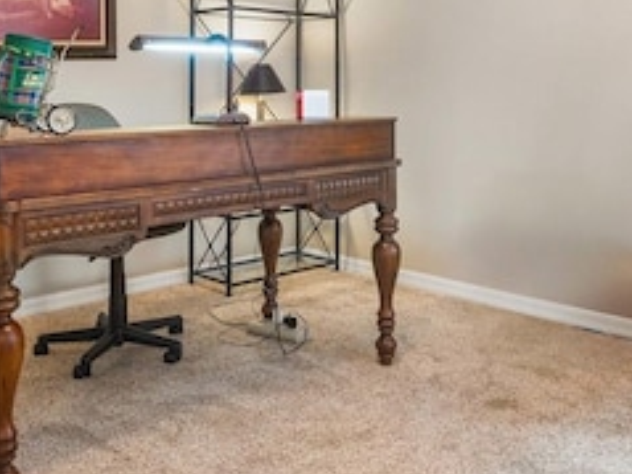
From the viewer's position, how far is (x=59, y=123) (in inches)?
95.4

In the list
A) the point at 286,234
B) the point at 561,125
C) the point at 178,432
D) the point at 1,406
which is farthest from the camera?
the point at 286,234

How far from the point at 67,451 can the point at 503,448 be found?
129 centimetres

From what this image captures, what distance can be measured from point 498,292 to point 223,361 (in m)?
1.54

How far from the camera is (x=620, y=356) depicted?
11.6 feet

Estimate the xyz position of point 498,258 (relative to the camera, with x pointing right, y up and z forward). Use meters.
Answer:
(0.88, -0.10, 4.32)

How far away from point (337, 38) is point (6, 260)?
307 cm

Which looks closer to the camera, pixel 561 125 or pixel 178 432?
pixel 178 432

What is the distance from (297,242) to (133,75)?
137cm

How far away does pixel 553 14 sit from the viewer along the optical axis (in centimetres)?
395

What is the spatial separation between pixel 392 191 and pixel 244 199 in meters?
0.76

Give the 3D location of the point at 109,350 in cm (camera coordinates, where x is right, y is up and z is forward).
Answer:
(-82, -45, 353)

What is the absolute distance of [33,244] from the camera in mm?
2311

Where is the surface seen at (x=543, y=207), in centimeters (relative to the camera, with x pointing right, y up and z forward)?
(105, 14, 409)

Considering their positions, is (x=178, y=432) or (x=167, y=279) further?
(x=167, y=279)

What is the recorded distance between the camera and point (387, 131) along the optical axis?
3396mm

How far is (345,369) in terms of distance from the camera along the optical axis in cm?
336

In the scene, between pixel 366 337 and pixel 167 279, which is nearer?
pixel 366 337

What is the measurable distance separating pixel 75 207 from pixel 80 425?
81 centimetres

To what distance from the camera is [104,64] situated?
4.28 m

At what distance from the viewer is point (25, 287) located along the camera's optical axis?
13.6 feet

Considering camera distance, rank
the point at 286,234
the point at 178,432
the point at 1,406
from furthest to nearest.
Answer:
the point at 286,234, the point at 178,432, the point at 1,406

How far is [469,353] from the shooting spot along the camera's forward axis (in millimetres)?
3568
